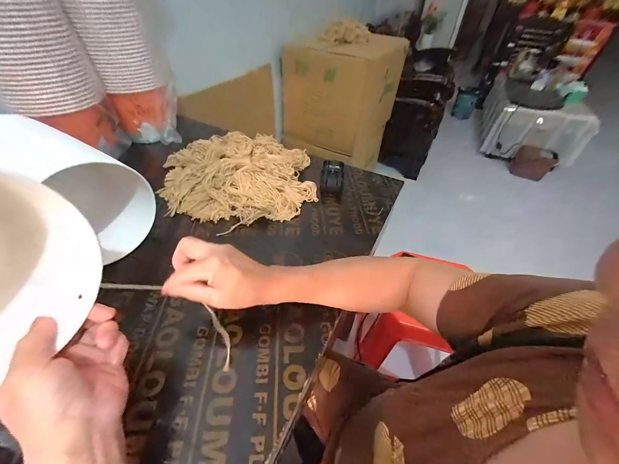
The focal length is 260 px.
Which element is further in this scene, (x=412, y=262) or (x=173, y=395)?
(x=412, y=262)

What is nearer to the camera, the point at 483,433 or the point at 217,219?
the point at 483,433

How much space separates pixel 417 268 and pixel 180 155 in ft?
1.850

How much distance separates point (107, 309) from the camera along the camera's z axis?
9.80 inches

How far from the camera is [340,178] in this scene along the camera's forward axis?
1.989 ft

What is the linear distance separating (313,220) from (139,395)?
363mm

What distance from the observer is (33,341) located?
215 millimetres

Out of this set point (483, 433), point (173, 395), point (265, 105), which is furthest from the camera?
point (265, 105)

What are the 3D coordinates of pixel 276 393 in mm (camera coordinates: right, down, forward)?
(-39, 186, 300)

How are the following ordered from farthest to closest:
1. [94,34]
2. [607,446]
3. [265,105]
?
[265,105]
[94,34]
[607,446]

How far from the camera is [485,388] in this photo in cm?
21.9

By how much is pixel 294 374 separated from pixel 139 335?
20.7 cm

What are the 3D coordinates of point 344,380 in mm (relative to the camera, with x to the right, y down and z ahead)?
(72, 307, 538)

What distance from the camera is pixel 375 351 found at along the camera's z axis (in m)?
0.902

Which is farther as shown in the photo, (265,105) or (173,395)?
(265,105)

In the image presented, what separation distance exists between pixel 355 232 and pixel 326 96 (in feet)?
4.189

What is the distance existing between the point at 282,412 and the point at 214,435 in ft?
0.237

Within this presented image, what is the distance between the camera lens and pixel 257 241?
46.6 centimetres

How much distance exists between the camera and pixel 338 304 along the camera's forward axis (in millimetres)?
359

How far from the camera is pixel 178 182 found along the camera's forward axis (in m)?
0.529

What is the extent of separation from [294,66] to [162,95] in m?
0.806

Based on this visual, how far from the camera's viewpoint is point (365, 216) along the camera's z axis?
53.4 centimetres

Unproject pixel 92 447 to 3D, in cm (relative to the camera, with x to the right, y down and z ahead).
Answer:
(-16.1, 16.0, 19.3)
